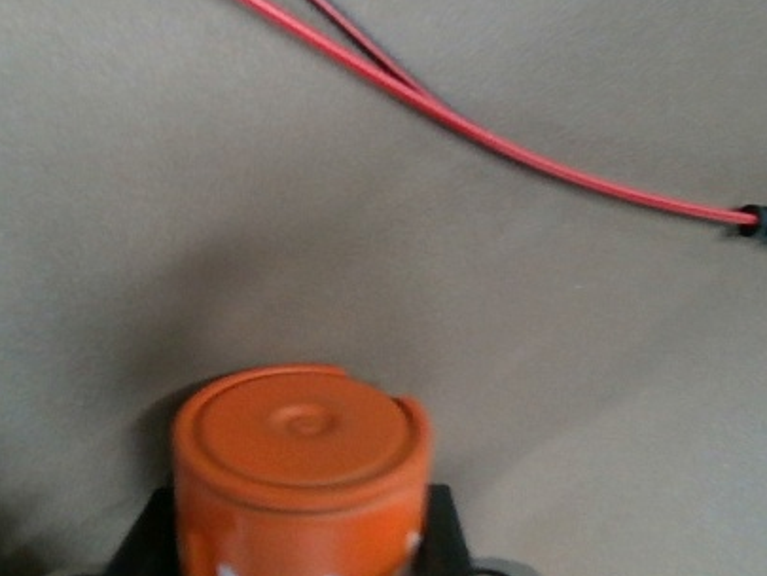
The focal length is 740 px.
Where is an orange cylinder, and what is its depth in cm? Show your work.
Pixel: (300, 461)
Edge pixels: (178, 529), (419, 529)
Span in the image = 419 - 178 = 241 px
True span ~ 4.2 cm
Distance from the camera = focal length * true span / span in the image = 740 * 4.2 / 241 = 12.9 cm
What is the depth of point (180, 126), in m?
0.133
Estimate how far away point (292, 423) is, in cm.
13.3
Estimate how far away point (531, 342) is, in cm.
16.2
